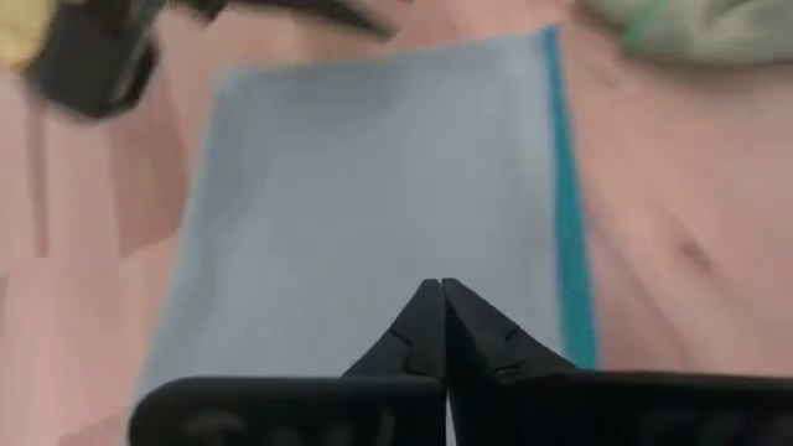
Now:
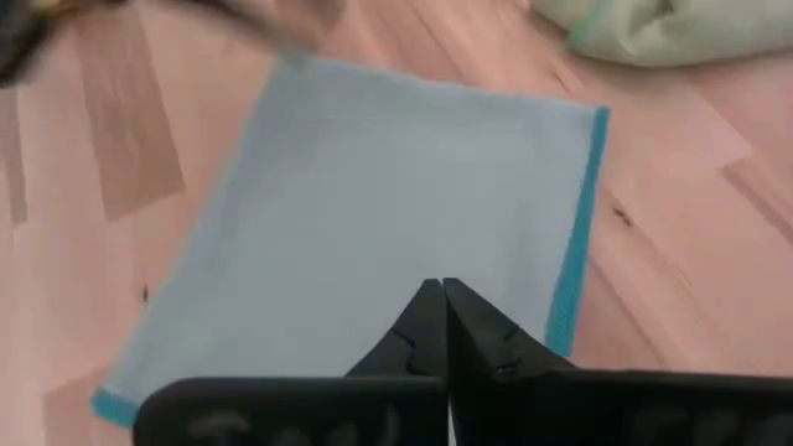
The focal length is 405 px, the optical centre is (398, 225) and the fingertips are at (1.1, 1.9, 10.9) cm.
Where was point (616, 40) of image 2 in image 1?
[686, 32]
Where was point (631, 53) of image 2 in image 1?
[706, 46]
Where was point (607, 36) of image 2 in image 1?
[675, 29]
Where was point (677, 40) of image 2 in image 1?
[762, 29]
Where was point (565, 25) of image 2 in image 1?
[620, 19]
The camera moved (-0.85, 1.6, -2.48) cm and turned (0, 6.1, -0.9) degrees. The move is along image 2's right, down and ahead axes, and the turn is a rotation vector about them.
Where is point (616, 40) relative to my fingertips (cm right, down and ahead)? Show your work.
Same point in image 1: (686, 32)
Lens distortion: small
Corrected for the turn = (686, 32) rotated by (0, -6.1, 0.9) degrees = (628, 49)
Parallax in x = 628 - 616 = 12 px
Pixels from centre = 628 - 398 = 230 px
Depth = (focal length · move right - pixels from centre · move ahead) / parallax = (405 · (-0.85) - 230 · (-2.48)) / 12 = (-344.25 - (-570.4)) / 12 = 226.15 / 12 = 18.8 cm
Right of the camera ≈ 10.3 cm
Down from the camera ≈ -8.7 cm
Offset = (right, down, depth) - fingertips = (10.3, -8.7, 18.8) - (1.1, 1.9, 10.9) = (9.2, -10.6, 7.9) cm
Is that point where the fingertips would close? no
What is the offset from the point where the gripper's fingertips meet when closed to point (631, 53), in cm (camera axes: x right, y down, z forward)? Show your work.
Same point in image 1: (706, 46)
Lens distortion: small
Corrected for the turn = (706, 46) rotated by (0, -6.1, 0.9) degrees = (645, 63)
Parallax in x = 645 - 631 = 14 px
Pixels from centre = 645 - 398 = 247 px
Depth = (focal length · move right - pixels from centre · move ahead) / parallax = (405 · (-0.85) - 247 · (-2.48)) / 14 = (-344.25 - (-612.56)) / 14 = 268.31 / 14 = 19.2 cm
Right of the camera ≈ 11.2 cm
Down from the camera ≈ -8.2 cm
Offset = (right, down, depth) - fingertips = (11.2, -8.2, 19.2) - (1.1, 1.9, 10.9) = (10.1, -10.1, 8.3) cm
Is that point where the fingertips would close? no
